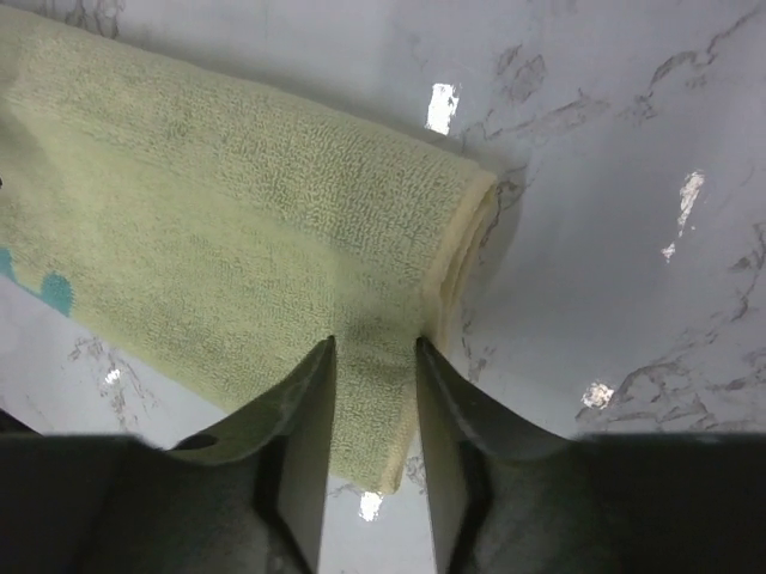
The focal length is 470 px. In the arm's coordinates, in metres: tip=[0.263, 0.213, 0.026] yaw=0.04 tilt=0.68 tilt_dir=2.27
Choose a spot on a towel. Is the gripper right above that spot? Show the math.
Towel: at (219, 221)
Where the gripper would land: (379, 349)
Gap right in the image ≈ -0.058 m
Gap up in the image ≈ 0.037 m
Image right, in the arm's axes = (cos(yaw), sin(yaw)) = (cos(0.04), sin(0.04)) = (0.999, 0.040)
Image up, in the arm's axes = (-sin(yaw), cos(yaw)) = (-0.040, 0.999)
Move = gap right × image right + gap up × image up = -0.058 × (0.999, 0.040) + 0.037 × (-0.040, 0.999) = (-0.059, 0.035) m
Goal = tip + move = (0.263, 0.213) + (-0.059, 0.035) = (0.204, 0.248) m
Distance to move = √((-0.059)² + 0.035²) = 0.069 m
Lined up (within 0.02 m)? 0.069 ≥ 0.02, so no
